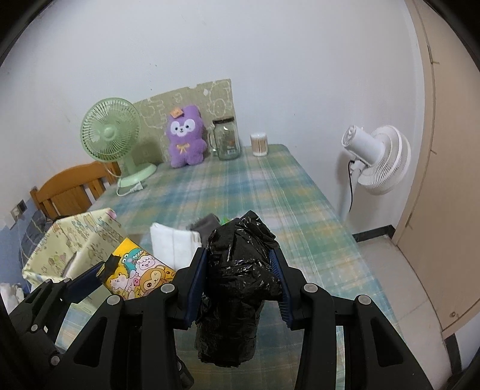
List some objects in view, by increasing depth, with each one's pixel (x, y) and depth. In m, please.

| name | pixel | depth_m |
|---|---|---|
| white cloth | [176, 249] | 0.227 |
| green patterned board | [310, 235] | 0.280 |
| green fan | [110, 130] | 0.428 |
| white fan | [382, 159] | 0.496 |
| cotton swab container | [259, 141] | 0.570 |
| glass mason jar | [223, 139] | 0.572 |
| purple plush toy | [184, 132] | 0.573 |
| green patterned board | [214, 100] | 0.594 |

